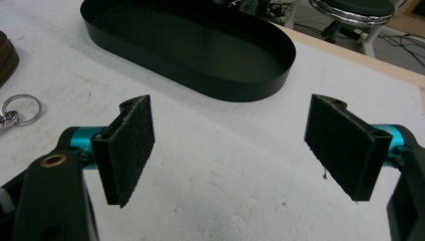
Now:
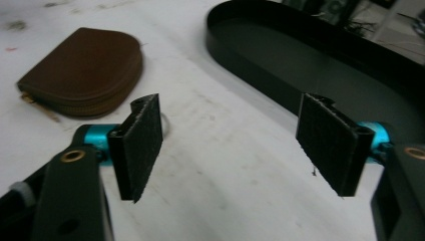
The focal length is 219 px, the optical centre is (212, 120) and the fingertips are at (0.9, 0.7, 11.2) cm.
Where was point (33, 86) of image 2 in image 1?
out of view
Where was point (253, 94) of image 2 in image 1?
[132, 69]
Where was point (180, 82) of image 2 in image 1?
[60, 68]
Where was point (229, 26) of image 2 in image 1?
[116, 13]
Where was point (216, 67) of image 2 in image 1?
[98, 51]
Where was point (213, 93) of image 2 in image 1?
[92, 73]
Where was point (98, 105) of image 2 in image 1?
out of view
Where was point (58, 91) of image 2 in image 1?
out of view
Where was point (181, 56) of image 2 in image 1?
[63, 45]
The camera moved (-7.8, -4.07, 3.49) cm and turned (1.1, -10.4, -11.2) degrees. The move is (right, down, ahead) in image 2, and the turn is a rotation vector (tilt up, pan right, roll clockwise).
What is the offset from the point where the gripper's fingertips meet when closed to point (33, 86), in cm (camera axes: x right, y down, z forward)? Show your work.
Match in image 1: out of view, so can't triangulate
Depth by eye ≈ 18.4 cm
Right of the camera ≈ -15.2 cm
Down from the camera ≈ -2.8 cm
Offset = (right, down, depth) − fingertips = (-15.2, -2.8, 18.4) − (0.9, 0.7, 11.2) = (-16.1, -3.5, 7.2) cm
Between the fingers? no
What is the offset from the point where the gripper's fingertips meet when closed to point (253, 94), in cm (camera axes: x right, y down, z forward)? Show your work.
Match in image 1: (132, 69)
Lens distortion: small
Without the rotation = (132, 69) rotated by (-1.1, 10.4, 11.2) degrees = (185, 65)
Shift in x = 185 − 253 = -68 px
Pixels from centre = 185 − 212 = -27 px
Depth = (focal length × move right − pixels from centre × move ahead) ÷ shift = (219 × (-7.8) − (-27) × 3.49) ÷ (-68) = (-1708.2 − (-94.23)) ÷ (-68) = -1613.97 ÷ (-68) = 23.7 cm
Right of the camera = (x − centre x) × depth ÷ focal length = (253 − 212) × 23.7 ÷ 219 = 4.4 cm
Down from the camera = (y − centre y) × depth ÷ focal length = (94 − 120) × 23.7 ÷ 219 = -2.8 cm
Offset = (right, down, depth) − fingertips = (4.4, -2.8, 23.7) − (0.9, 0.7, 11.2) = (3.5, -3.5, 12.5) cm
Between the fingers? no
